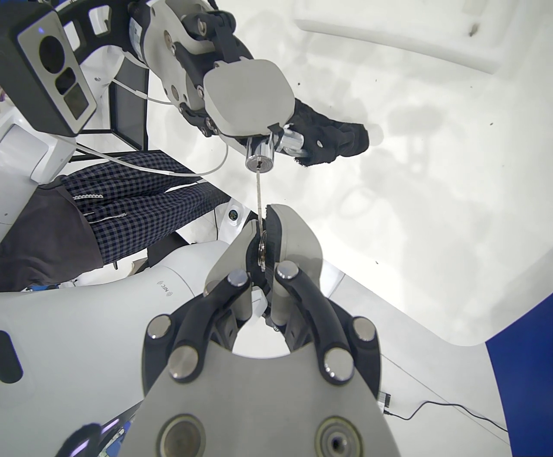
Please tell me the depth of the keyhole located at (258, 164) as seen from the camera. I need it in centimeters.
13.4 cm.
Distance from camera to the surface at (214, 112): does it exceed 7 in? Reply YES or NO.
NO.
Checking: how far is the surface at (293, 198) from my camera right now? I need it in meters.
0.466 m.
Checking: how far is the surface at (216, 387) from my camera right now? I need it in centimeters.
5.3 cm.
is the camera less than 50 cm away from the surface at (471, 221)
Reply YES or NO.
YES.
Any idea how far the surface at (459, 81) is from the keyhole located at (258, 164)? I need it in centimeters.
34.8 cm.
